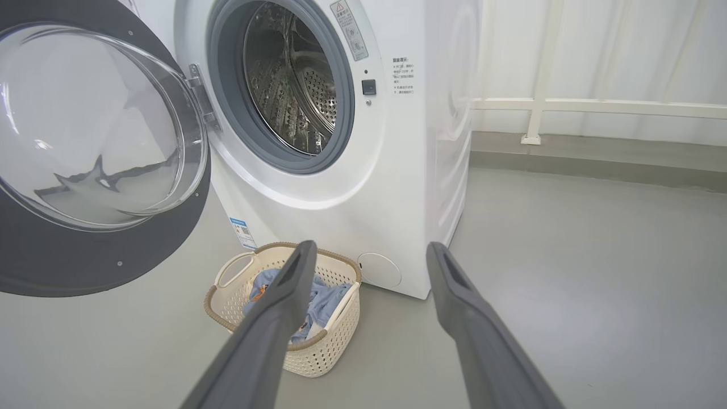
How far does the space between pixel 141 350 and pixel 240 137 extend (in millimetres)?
543

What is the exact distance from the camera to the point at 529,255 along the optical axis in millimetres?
720

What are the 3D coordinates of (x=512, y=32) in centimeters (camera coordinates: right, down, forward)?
(56.8, -73.6, 103.4)

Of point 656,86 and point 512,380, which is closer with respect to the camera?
point 512,380

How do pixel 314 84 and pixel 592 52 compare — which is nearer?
pixel 314 84

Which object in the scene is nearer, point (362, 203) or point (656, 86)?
point (362, 203)

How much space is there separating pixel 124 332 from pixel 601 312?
43.49 inches

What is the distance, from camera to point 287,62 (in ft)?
2.601

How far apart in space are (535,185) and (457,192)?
47.2cm

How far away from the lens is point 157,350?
0.625 metres

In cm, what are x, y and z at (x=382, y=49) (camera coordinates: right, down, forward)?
(2.7, -23.8, 37.1)

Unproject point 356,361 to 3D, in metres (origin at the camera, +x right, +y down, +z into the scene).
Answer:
(-0.011, 0.267, 0.547)

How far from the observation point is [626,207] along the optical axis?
832 mm

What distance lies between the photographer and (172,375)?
57.0 cm

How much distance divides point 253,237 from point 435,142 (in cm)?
58.0

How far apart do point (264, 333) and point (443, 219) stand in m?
0.604

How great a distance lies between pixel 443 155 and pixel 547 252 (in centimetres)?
44.2

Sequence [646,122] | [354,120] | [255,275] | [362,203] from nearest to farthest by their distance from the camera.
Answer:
[354,120], [362,203], [255,275], [646,122]

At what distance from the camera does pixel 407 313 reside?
0.624 metres

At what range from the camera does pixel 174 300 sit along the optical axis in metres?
0.753

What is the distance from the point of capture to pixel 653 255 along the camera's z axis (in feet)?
2.179

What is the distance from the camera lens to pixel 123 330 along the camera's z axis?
2.253 ft

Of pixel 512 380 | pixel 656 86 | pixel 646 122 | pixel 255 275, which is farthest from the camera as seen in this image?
pixel 646 122
